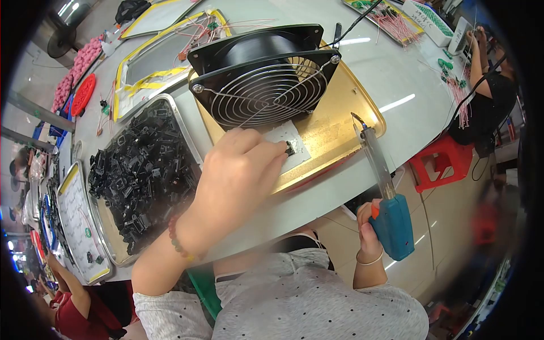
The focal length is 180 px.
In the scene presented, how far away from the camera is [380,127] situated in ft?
0.696

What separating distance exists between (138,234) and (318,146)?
321mm

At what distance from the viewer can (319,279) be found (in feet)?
0.888

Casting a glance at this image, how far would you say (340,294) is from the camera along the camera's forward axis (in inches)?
8.35

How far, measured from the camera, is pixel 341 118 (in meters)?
0.219

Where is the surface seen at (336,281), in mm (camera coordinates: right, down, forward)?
(139, 224, 268)

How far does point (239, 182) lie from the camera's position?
138 millimetres

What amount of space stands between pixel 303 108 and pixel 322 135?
0.045 metres

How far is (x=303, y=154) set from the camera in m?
0.213

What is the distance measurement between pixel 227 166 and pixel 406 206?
0.188 m

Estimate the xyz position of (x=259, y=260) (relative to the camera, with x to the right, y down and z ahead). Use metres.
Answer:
(-0.018, 0.251, 0.424)

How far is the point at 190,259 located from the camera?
0.525 feet

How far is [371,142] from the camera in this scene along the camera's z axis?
155 millimetres

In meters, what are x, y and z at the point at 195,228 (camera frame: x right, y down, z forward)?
(-0.070, 0.061, 0.156)

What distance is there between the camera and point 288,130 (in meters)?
0.217
